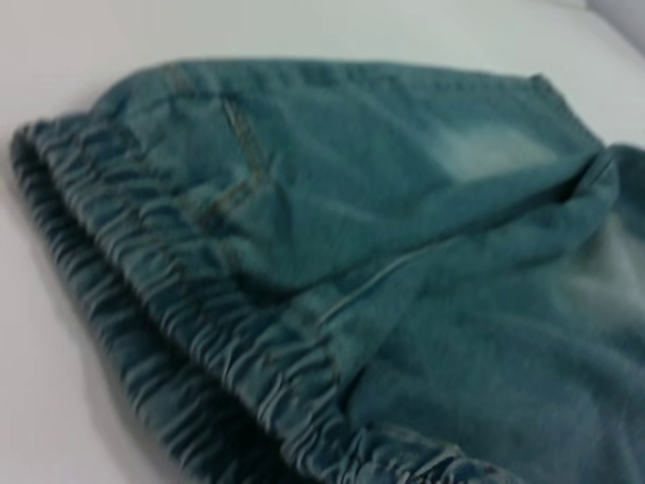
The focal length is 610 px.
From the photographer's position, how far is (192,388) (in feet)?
0.71

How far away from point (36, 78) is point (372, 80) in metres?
0.23

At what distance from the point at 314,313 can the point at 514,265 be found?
148 millimetres

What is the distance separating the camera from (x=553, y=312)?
0.35m

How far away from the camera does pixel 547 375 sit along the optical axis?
1.021 feet

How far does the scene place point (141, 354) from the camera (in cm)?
21.9

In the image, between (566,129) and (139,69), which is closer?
(139,69)

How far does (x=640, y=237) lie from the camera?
467mm

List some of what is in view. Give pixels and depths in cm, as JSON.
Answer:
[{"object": "ruffled waistband", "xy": [190, 333], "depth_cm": 22.5}]

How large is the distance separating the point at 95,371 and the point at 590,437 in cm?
22.8

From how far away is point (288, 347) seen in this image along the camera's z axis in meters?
0.23

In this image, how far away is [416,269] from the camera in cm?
30.2

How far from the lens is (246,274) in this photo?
249 millimetres

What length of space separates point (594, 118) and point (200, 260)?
1.612 feet

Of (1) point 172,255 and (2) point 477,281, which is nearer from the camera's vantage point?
(1) point 172,255

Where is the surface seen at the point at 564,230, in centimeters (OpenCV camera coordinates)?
(14.7, -0.9, 36.5)

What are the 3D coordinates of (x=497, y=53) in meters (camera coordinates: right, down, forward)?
(0.172, -0.182, 0.588)

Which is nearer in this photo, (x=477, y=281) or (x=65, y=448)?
(x=65, y=448)
